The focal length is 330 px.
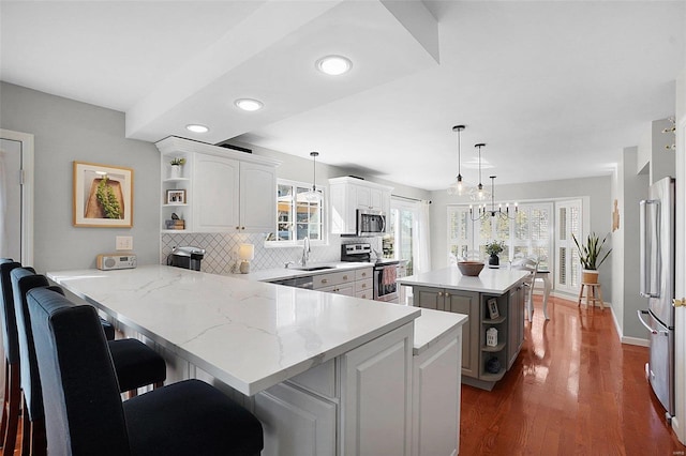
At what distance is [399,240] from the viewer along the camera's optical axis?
7.18m

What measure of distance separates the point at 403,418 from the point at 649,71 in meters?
2.66

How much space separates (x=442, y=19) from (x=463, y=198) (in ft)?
21.2

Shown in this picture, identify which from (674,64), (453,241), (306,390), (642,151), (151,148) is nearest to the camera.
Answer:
(306,390)

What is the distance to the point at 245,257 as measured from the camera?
3.75 m

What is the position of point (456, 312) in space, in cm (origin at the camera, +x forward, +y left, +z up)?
(291, -99, -73)

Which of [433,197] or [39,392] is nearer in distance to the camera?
[39,392]

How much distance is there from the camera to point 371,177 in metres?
6.05

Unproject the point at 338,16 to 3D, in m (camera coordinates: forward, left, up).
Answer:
(1.28, 0.02, 0.81)

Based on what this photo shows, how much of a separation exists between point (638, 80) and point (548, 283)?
337cm

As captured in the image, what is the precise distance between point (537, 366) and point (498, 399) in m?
0.92

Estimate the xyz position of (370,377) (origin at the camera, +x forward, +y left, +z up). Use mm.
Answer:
(1071, -88, -480)

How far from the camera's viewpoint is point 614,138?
3699 millimetres

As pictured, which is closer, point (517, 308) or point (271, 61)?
point (271, 61)

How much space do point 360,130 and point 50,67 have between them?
2.43m

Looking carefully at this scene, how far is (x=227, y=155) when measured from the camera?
10.8 feet

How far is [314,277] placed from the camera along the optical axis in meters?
3.93

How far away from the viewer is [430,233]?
8.14m

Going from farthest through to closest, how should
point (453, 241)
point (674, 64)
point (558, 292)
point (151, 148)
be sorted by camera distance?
point (453, 241)
point (558, 292)
point (151, 148)
point (674, 64)

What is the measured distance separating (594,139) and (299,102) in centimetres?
354

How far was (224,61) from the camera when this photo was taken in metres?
1.79

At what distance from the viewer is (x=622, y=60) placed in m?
2.05

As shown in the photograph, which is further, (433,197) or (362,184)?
(433,197)
